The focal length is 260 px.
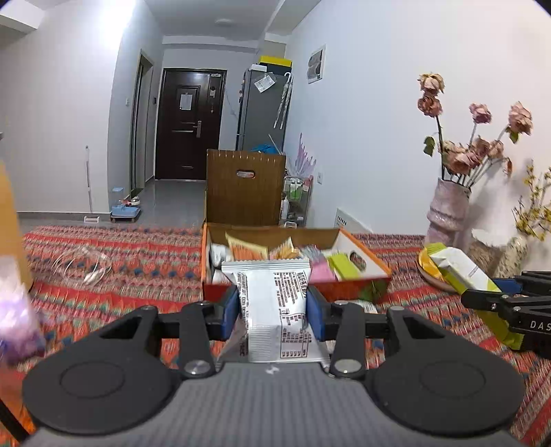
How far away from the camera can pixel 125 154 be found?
8.927 ft

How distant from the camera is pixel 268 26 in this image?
2657 mm

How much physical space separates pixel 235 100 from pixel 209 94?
0.476 metres

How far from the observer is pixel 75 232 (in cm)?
53.0

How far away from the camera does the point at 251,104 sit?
2.711 m

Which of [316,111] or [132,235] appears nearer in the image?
[132,235]

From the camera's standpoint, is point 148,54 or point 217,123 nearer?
point 148,54

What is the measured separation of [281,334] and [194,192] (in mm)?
3904

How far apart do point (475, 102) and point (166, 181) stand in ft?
14.621

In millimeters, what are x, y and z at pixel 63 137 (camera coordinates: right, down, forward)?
(-2201, -956, 1876)

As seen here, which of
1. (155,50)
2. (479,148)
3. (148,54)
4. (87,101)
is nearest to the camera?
(479,148)

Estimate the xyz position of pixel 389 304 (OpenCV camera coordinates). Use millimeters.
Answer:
(219, 143, 440)

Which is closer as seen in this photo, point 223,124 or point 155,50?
point 155,50

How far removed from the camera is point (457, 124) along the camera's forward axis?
2.327 ft

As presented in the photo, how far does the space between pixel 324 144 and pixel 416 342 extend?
199.1 cm

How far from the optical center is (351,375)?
57 millimetres

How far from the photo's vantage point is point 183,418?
1.56 inches

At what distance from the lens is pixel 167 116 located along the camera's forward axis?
12.946 feet

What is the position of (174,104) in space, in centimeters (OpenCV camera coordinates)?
(-176.0, -219.1, 390.1)

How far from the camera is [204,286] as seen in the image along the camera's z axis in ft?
1.097

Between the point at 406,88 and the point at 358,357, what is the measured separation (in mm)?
1290

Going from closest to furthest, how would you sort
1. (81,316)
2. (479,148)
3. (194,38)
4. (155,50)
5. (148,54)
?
(81,316), (479,148), (148,54), (155,50), (194,38)

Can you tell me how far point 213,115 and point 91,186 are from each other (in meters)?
2.666
